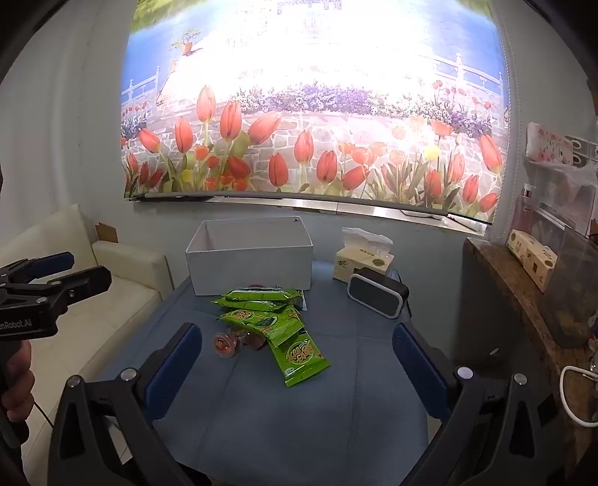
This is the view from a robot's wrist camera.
The black speaker at (x=372, y=289): how wide? -> 8.0 cm
If I'm looking through this camera, how far away is the white box at (x=271, y=252)? -> 49.5 cm
which is nearer, the tissue pack at (x=364, y=248) or the black speaker at (x=372, y=289) -> the black speaker
